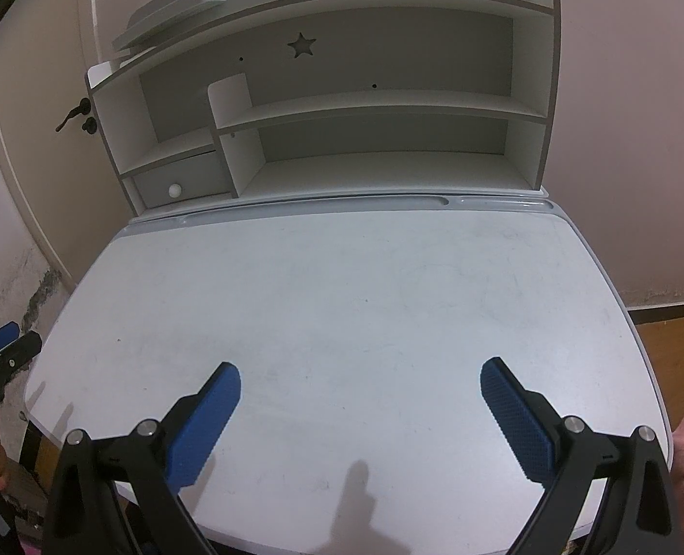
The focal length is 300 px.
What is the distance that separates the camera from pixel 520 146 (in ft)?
1.342

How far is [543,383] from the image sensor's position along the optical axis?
0.601 ft

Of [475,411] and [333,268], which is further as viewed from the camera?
[333,268]

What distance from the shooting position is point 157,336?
0.273 meters

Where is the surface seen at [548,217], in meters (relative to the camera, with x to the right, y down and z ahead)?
(0.279, -0.084, 0.330)

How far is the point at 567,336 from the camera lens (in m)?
0.206

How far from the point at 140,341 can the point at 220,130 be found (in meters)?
0.314

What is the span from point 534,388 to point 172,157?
22.62 inches

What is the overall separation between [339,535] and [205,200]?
0.516 m

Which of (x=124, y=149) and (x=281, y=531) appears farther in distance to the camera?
(x=124, y=149)

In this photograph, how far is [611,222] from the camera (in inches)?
21.56

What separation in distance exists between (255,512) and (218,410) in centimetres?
12.9

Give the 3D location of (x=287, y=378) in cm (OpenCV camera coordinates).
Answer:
(-4.4, 8.0, 22.6)

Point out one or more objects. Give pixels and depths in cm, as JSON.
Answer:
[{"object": "star cut-out", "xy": [301, 45], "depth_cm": 39.8}]

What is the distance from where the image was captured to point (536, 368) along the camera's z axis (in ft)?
0.635

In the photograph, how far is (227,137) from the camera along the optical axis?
411mm

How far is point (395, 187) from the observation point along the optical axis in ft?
1.364

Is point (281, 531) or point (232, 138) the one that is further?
point (232, 138)
